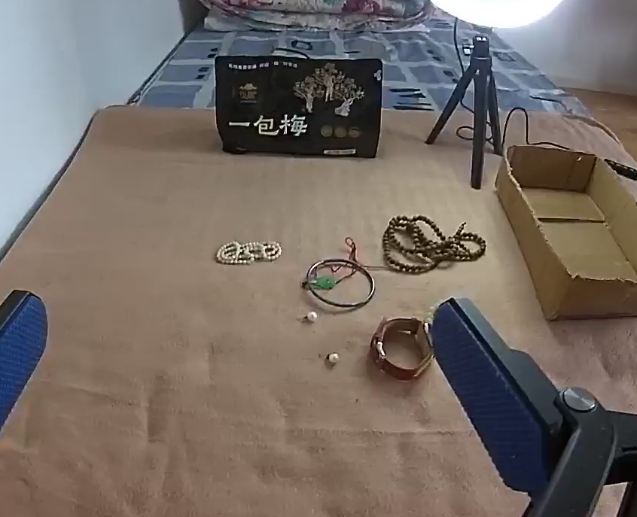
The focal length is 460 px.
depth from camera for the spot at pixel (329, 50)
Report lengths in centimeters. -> About 110.0 centimeters from the camera.
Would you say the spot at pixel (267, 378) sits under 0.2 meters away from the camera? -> no
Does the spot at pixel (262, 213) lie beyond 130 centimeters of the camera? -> no
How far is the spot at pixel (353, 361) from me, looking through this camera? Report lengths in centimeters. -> Estimated at 40.9 centimeters.
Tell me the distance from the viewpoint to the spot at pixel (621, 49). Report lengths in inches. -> Estimated at 68.6 inches.
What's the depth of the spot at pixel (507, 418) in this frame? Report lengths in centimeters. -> Close to 8.5 centimeters.
